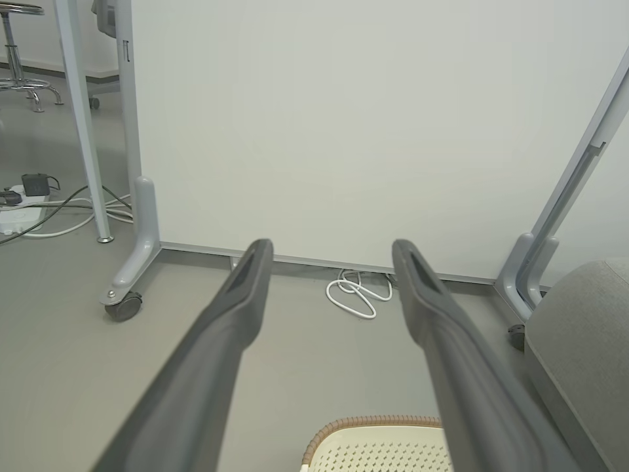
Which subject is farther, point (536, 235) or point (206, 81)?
point (536, 235)

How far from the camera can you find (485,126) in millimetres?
657

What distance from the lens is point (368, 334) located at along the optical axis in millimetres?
761

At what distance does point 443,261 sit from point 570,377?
0.394 metres

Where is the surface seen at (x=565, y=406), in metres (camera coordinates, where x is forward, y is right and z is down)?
(0.520, 0.442, 0.303)

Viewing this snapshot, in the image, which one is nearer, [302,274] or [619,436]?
[619,436]

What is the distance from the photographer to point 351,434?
42.3cm

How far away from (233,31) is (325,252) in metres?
0.523

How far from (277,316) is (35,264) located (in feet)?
1.974

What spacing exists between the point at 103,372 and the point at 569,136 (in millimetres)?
1072

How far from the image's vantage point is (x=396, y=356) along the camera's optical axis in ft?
2.341

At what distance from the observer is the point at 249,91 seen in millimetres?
635

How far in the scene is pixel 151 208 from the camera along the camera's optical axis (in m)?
0.770

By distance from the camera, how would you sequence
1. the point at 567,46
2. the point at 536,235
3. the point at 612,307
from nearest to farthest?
the point at 612,307 < the point at 567,46 < the point at 536,235

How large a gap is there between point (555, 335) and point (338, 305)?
18.62 inches

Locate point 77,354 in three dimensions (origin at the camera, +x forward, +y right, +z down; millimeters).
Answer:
(627, -440, 222)

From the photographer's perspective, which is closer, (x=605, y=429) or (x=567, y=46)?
(x=605, y=429)

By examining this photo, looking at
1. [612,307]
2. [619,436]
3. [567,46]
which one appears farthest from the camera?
[567,46]

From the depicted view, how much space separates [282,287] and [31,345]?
1.664 ft

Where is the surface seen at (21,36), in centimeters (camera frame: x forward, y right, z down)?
(216.9, -198.6, -135.0)

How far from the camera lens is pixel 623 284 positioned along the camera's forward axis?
18.63 inches

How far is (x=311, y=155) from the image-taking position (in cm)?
70.2

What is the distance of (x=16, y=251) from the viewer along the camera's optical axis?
32.95 inches
